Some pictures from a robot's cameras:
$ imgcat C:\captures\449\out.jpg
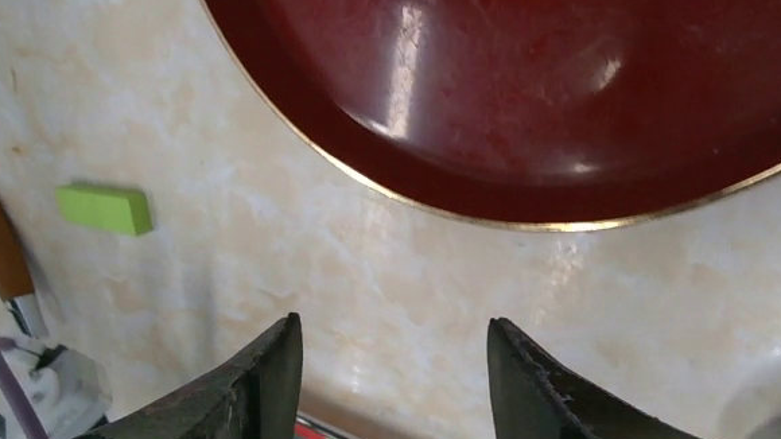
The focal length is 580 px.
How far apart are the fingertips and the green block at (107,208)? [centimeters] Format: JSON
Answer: {"result_cm": 28}
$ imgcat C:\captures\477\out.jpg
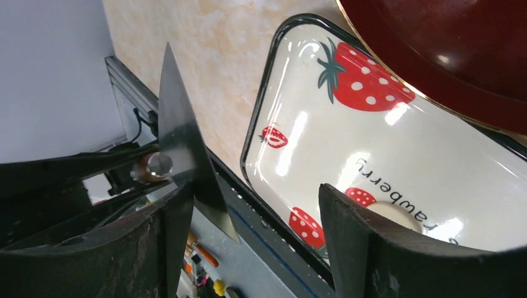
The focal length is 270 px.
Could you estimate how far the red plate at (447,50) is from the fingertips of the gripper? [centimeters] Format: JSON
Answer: {"result_cm": 15}
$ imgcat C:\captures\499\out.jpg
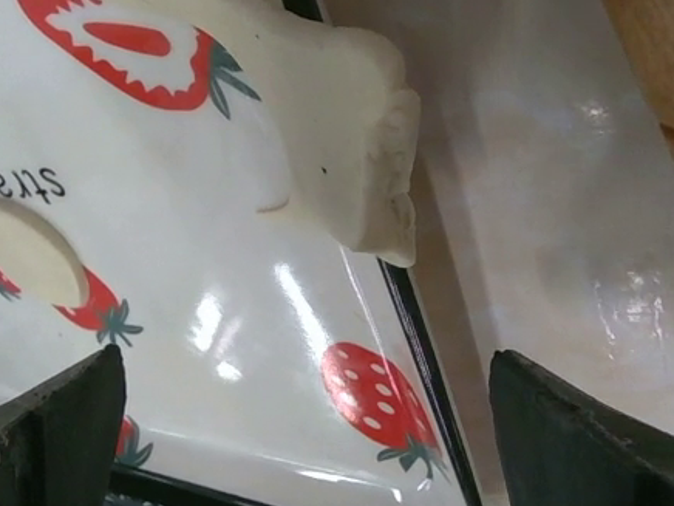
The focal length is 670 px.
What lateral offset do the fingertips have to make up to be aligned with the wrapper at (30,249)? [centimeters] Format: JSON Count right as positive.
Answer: {"right_cm": -11}
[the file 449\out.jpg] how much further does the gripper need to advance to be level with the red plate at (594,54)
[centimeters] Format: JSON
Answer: {"result_cm": 10}
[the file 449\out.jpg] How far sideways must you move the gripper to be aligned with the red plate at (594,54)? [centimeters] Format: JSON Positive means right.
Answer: {"right_cm": 7}
